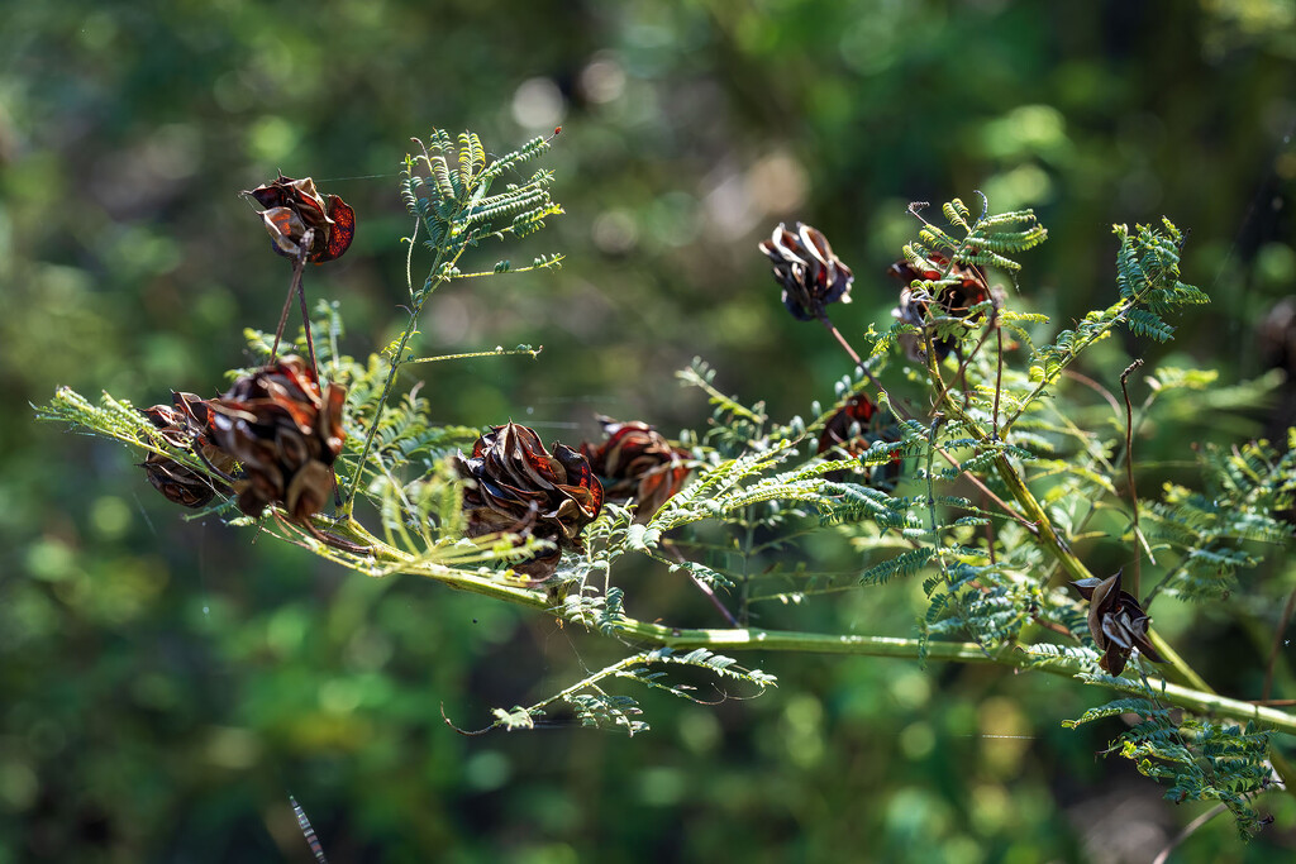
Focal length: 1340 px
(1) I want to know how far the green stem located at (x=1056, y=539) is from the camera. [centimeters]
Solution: Somewhere near 23.2 cm.
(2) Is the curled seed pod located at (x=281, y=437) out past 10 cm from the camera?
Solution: yes
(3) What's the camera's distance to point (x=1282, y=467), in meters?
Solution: Roughly 0.264 m.
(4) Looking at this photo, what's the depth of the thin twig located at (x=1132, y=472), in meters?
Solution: Depth: 0.242 m.
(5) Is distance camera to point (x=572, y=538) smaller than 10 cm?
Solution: no
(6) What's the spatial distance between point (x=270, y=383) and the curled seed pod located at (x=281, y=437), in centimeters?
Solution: They're about 0.9 cm apart.
